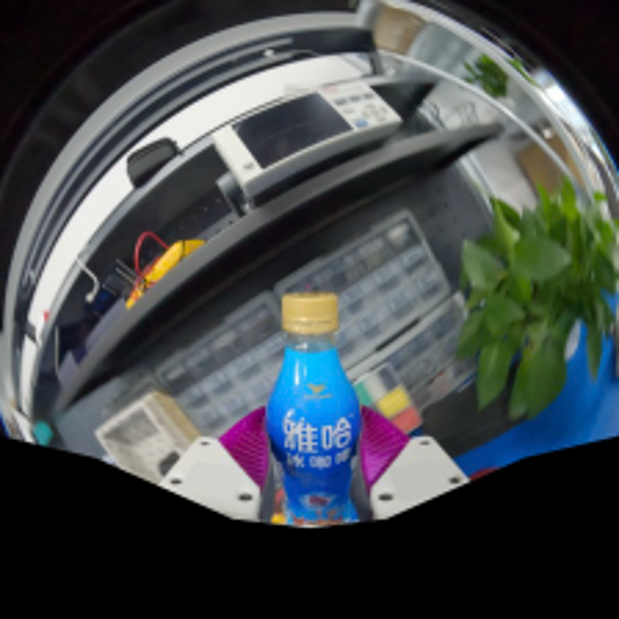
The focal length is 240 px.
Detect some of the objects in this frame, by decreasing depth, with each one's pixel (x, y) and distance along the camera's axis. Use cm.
- clear plastic organizer box: [424, 360], 41.6 cm
- clear plastic organizer box: [385, 280], 39.9 cm
- clear plastic organizer box: [227, 374], 39.1 cm
- beige box: [150, 432], 37.8 cm
- colored sticky note: [360, 391], 36.5 cm
- colored sticky note: [393, 402], 35.7 cm
- colored sticky note: [407, 421], 34.9 cm
- yellow multimeter: [181, 250], 28.8 cm

